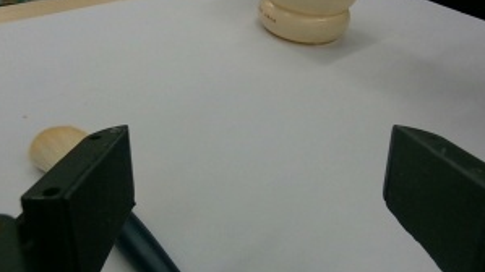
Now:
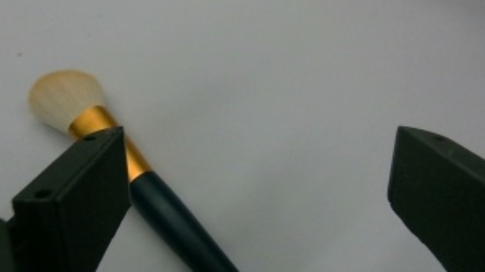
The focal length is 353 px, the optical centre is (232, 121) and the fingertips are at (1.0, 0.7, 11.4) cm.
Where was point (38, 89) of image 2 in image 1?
[38, 141]
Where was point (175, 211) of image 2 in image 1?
[156, 255]
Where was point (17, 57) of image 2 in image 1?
[21, 119]
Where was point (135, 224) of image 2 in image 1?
[117, 265]
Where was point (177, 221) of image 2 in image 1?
[157, 263]
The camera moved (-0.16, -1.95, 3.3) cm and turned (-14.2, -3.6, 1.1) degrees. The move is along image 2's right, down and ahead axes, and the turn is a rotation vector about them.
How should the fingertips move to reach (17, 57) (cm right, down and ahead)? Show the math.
Match in image 1: (21, 119)
Lens distortion: small
Corrected for the turn = (21, 119) rotated by (14.2, 3.6, -1.1) degrees = (43, 35)
Parallax in x = 43 − 17 = 26 px
Pixels from centre = 43 − 232 = -189 px
Depth = (focal length × move right − pixels from centre × move ahead) / parallax = (353 × (-0.16) − (-189) × 3.3) / 26 = (-56.48 − (-623.7)) / 26 = 567.22 / 26 = 21.8 cm
Right of the camera = (x − centre x) × depth / focal length = (17 − 232) × 21.8 / 353 = -13.3 cm
Down from the camera = (y − centre y) × depth / focal length = (57 − 121) × 21.8 / 353 = -4.0 cm
From the fingertips = (right, down, depth) − fingertips = (-13.3, -4.0, 21.8) − (1.0, 0.7, 11.4) = (-14.3, -4.7, 10.4) cm
Between the fingers? no
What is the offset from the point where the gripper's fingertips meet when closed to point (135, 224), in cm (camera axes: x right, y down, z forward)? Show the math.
Match in image 1: (117, 265)
Lens distortion: small
Corrected for the turn = (117, 265) rotated by (14.2, 3.6, -1.1) degrees = (149, 171)
Parallax in y = 171 − 224 = -53 px
Pixels from centre = 171 − 121 = 50 px
Depth = (focal length × move down − pixels from centre × move ahead) / parallax = (353 × (-1.95) − 50 × 3.3) / (-53) = (-688.35 − 165) / (-53) = -853.35 / (-53) = 16.1 cm
Right of the camera = (x − centre x) × depth / focal length = (135 − 232) × 16.1 / 353 = -4.4 cm
Down from the camera = (y − centre y) × depth / focal length = (224 − 121) × 16.1 / 353 = 4.7 cm
From the fingertips = (right, down, depth) − fingertips = (-4.4, 4.7, 16.1) − (1.0, 0.7, 11.4) = (-5.4, 4.0, 4.7) cm
Between the fingers? no
